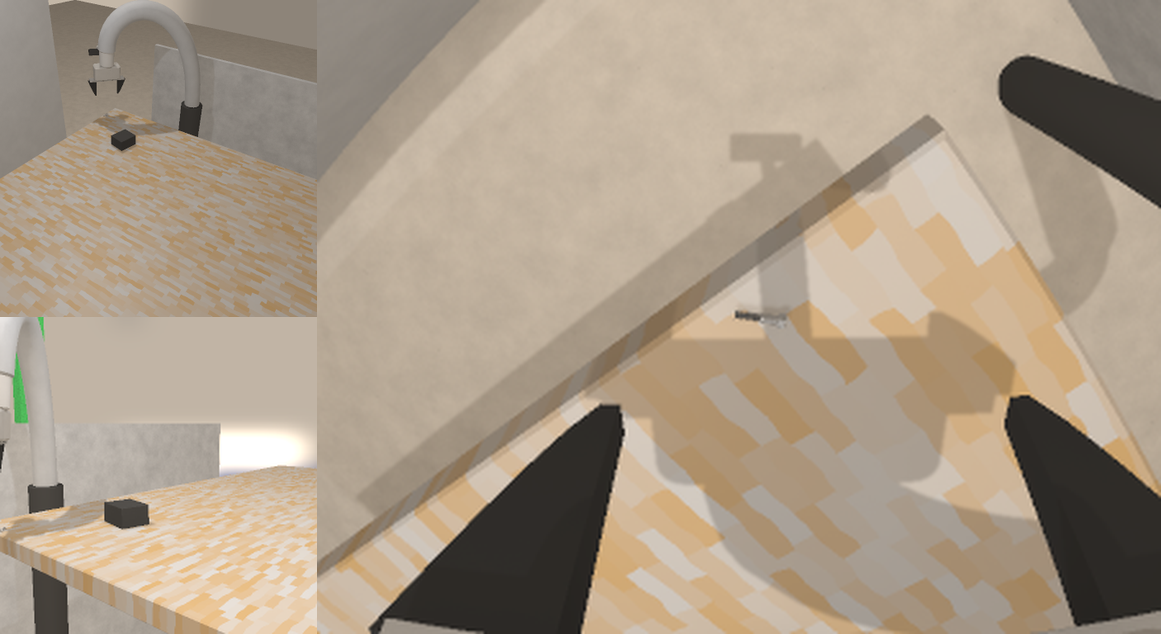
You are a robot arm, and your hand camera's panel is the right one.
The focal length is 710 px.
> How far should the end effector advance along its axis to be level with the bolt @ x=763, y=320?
About 7.9 cm
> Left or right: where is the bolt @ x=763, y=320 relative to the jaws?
Left
